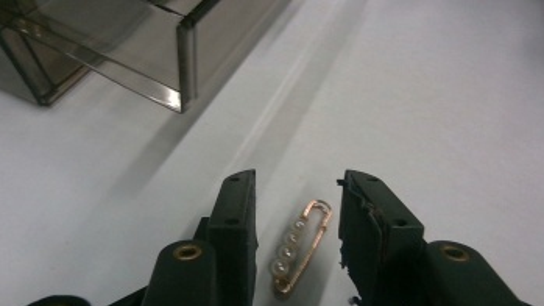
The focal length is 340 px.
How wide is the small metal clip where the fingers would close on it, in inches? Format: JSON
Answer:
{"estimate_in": 0.4}
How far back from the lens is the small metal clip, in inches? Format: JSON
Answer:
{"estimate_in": 4.5}
